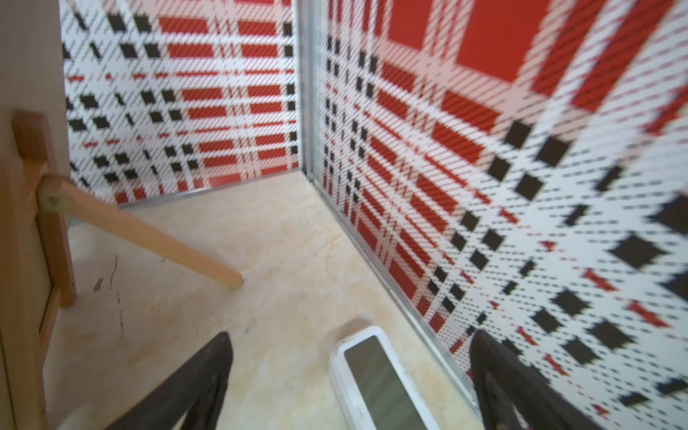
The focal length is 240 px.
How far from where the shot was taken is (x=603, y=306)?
19.5 cm

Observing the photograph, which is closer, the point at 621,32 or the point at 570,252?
the point at 621,32

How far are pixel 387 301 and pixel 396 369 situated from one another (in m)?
0.12

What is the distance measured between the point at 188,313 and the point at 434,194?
14.60 inches

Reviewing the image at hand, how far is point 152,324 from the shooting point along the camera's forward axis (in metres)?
0.32

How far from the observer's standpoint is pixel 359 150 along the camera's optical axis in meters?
0.44

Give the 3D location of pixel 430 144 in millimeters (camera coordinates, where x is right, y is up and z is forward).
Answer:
(104, 77, 298)

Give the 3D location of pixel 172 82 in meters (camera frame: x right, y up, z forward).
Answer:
(-0.311, 0.214, 0.428)

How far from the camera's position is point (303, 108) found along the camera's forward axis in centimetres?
54.8

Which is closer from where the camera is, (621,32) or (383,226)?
(621,32)

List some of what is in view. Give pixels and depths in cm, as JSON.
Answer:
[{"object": "grey screen", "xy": [379, 379], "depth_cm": 26.2}]

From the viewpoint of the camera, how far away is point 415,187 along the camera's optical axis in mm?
343

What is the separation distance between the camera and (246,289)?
37.0 centimetres

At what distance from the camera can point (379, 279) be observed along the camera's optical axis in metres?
0.41

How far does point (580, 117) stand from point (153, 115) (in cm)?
60.2

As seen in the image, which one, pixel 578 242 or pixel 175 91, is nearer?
pixel 578 242

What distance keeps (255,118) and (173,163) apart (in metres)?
0.19

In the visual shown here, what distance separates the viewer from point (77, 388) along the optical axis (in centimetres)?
26.7
